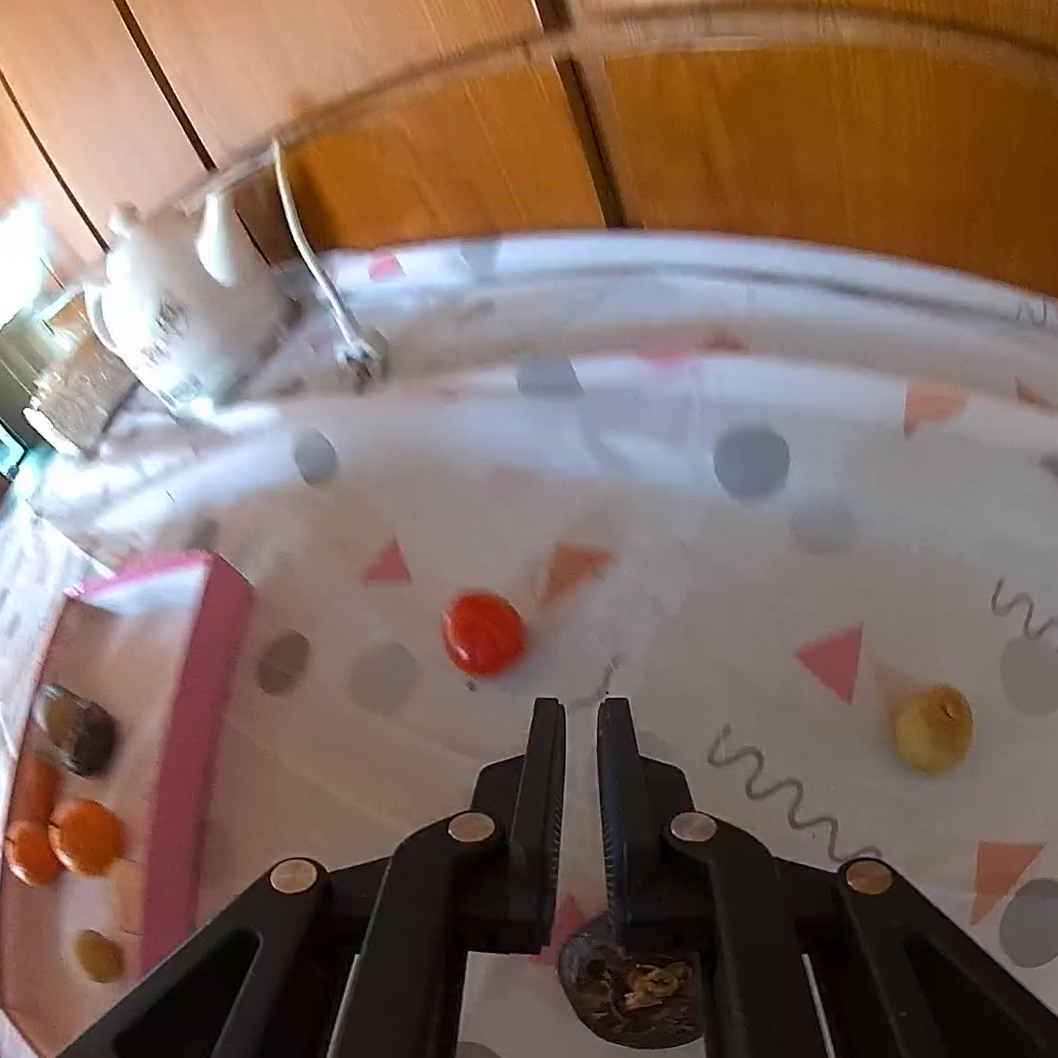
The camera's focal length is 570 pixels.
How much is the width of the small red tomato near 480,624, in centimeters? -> 2.9 centimeters
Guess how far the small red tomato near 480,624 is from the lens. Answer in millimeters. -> 194 millimeters
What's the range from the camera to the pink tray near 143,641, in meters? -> 0.262 meters
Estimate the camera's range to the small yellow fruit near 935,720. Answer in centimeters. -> 14.3 centimeters
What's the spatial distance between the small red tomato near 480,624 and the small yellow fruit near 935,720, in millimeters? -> 152 millimeters
